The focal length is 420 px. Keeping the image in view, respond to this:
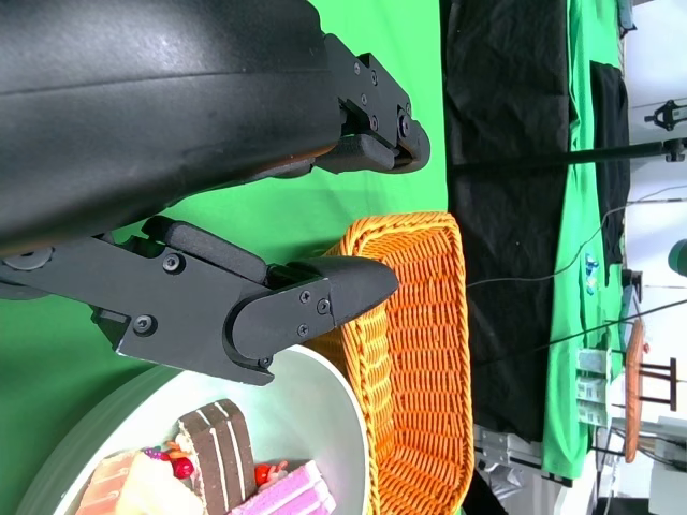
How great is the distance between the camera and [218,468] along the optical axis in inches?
10.21

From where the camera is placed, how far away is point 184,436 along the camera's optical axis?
0.253 metres

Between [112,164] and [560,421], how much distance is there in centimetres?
101.5

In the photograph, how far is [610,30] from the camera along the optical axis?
1.080 metres

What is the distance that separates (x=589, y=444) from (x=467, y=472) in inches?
28.24

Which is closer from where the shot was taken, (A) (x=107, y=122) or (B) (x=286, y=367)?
(A) (x=107, y=122)

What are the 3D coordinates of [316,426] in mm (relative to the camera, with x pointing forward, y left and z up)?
(301, 25, -120)

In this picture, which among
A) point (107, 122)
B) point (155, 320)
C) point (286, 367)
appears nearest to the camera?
point (107, 122)

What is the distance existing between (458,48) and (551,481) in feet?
3.173

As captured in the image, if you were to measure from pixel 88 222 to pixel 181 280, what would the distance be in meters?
0.028

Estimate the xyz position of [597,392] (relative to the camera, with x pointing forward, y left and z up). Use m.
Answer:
(0.877, -0.519, -0.282)

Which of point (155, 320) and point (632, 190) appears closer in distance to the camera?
point (155, 320)

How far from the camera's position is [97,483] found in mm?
206

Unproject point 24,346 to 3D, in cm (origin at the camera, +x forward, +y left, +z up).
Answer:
(21.1, 16.6, -4.4)

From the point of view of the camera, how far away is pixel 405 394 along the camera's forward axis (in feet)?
1.456

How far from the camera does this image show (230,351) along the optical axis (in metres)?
0.106

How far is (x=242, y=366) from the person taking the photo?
0.362ft

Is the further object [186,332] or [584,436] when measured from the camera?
[584,436]

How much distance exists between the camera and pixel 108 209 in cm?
6.9

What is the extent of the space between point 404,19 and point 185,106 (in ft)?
1.641

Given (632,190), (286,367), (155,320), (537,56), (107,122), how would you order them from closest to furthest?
(107,122) < (155,320) < (286,367) < (537,56) < (632,190)

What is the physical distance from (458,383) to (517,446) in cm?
67.1

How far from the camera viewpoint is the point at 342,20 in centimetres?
39.9
